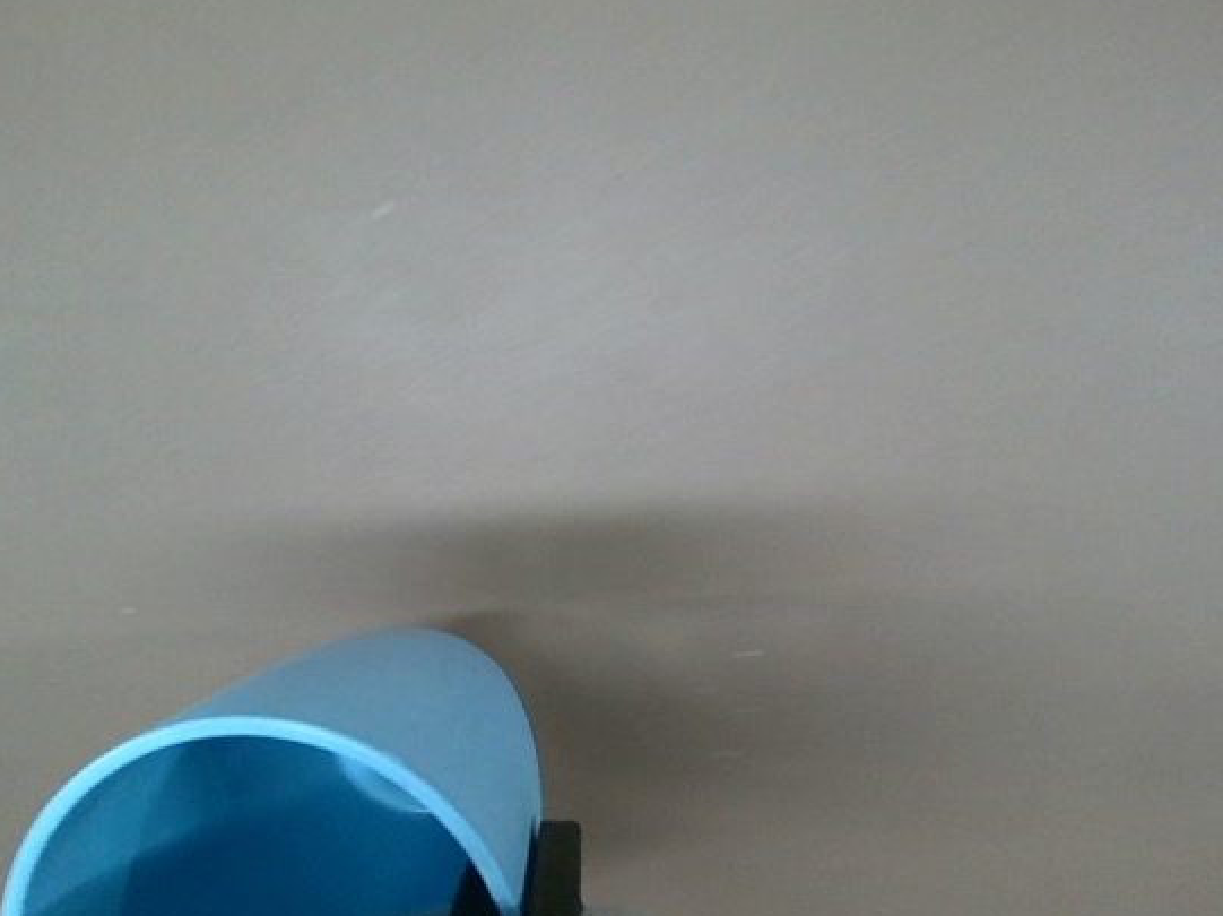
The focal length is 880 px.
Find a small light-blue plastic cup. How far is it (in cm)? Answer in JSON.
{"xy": [319, 801], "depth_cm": 21.0}
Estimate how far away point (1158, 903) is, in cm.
30.0
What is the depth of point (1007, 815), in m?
0.293
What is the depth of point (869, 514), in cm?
27.6
